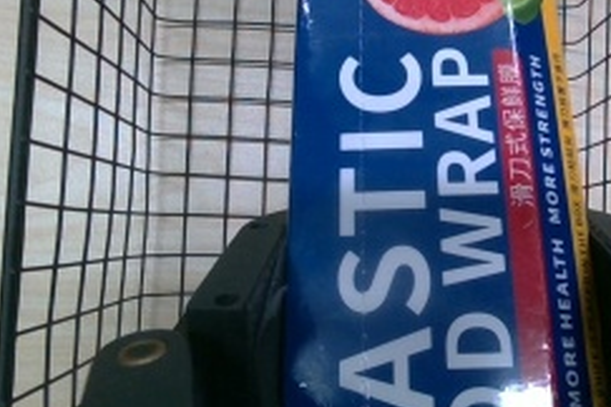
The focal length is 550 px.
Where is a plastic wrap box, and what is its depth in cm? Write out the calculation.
Location: (433, 229)
Edge pixels: (290, 216), (584, 216)
Apparent size = 584 − 290 = 294 px
Physical size ≈ 4.3 cm
Depth = focal length × physical size ÷ apparent size = 550 × 4.3 ÷ 294 = 8.0 cm
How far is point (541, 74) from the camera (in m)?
0.08
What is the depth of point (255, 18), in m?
0.19
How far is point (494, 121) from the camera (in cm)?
8.1
